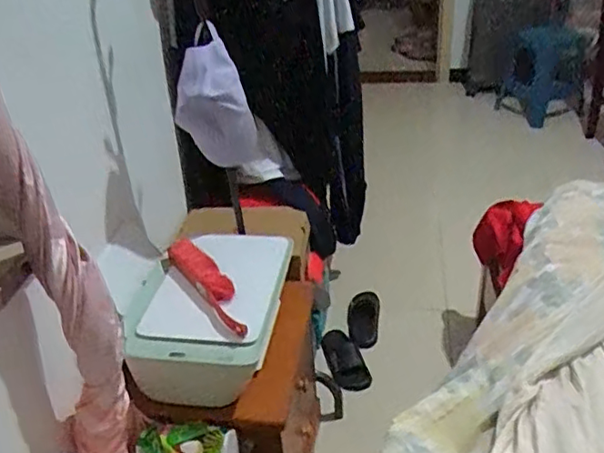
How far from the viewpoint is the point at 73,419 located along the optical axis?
1.10m

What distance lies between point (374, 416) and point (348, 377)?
0.469 ft

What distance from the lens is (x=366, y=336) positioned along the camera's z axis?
1.95 metres

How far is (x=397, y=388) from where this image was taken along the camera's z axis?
1.88m

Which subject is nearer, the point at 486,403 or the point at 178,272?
the point at 486,403

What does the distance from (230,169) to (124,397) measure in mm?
689

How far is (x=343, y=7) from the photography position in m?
1.50

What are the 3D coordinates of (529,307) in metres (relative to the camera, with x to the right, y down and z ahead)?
(0.464, 0.166, 1.225)

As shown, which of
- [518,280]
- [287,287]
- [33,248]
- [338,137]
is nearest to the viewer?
[33,248]

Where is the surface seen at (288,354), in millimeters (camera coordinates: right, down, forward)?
(-29, 280, 1320)

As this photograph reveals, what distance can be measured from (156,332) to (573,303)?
0.84 m

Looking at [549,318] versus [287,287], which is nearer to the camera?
[549,318]

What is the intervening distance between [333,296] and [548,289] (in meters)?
0.86

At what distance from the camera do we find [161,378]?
1.12 m

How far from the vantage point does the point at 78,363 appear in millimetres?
1056

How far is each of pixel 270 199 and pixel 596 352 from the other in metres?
0.94

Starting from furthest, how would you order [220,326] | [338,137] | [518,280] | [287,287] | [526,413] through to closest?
[338,137], [287,287], [518,280], [220,326], [526,413]

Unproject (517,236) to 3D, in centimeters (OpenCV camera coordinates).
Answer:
(52.4, 2.5, 146.5)

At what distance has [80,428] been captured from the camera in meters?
1.10

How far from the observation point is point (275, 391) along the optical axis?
119.0 centimetres

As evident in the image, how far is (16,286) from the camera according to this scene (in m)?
0.97

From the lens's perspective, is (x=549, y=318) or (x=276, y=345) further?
(x=276, y=345)

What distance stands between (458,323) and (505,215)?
44.4cm
